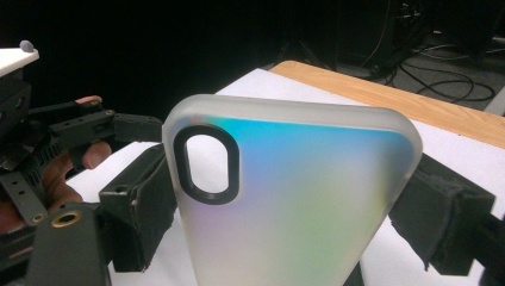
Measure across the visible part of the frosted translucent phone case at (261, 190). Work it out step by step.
Actual span ≈ 6.6 cm
Opposite edges: (174, 190), (401, 190)
Span in the image = 401 − 174 = 227 px
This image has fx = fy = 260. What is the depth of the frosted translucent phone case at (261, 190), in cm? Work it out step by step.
Distance = focal length × actual span ÷ span in the image = 260 × 6.6 ÷ 227 = 7.6 cm
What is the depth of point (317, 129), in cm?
6.3
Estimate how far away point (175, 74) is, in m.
1.17
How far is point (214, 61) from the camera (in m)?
1.31
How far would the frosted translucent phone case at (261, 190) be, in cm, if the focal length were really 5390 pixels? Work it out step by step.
Distance = focal length × actual span ÷ span in the image = 5390 × 6.6 ÷ 227 = 156.7 cm
